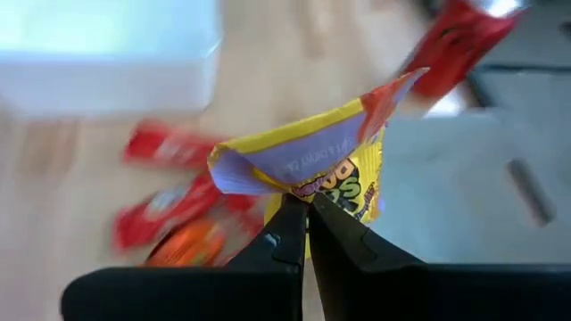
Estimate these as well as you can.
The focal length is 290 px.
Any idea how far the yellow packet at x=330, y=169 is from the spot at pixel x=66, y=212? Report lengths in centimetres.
22.6
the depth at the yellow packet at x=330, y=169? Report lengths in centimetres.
10.8
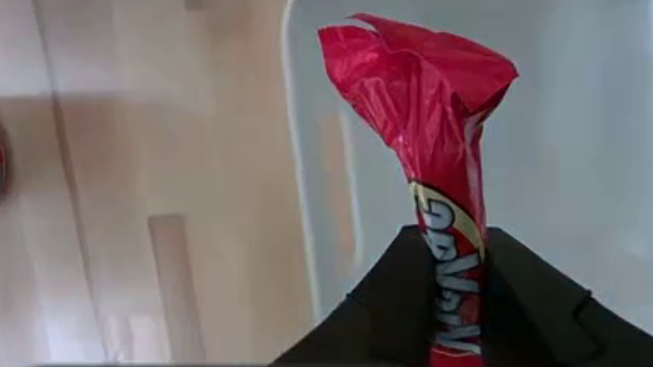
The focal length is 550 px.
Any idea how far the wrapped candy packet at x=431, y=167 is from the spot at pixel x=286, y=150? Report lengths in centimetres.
17.3
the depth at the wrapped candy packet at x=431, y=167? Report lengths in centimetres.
8.7
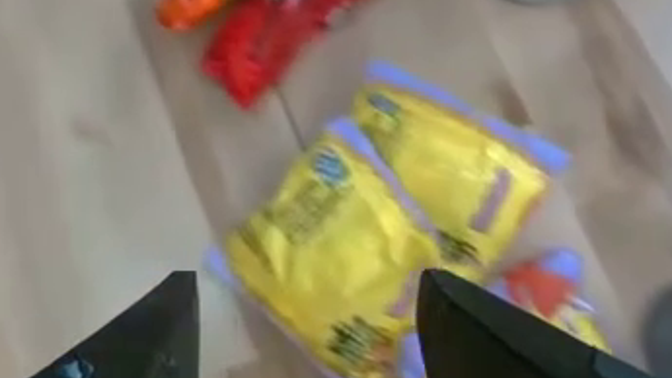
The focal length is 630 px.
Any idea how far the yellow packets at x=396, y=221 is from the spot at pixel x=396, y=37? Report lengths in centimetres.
8.0
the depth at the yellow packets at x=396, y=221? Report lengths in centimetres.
22.3
